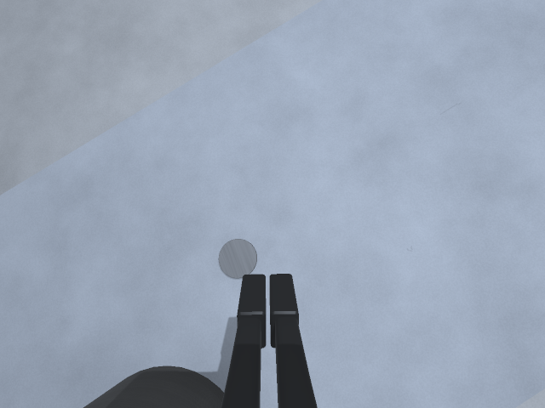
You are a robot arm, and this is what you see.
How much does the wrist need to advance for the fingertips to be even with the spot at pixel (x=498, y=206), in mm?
61
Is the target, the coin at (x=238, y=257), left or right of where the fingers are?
left
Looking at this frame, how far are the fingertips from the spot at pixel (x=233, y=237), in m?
0.072
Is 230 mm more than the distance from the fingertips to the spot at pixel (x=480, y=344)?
yes
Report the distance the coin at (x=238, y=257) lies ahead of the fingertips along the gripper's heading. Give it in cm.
6.2
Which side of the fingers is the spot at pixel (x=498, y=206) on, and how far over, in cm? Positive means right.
12.1
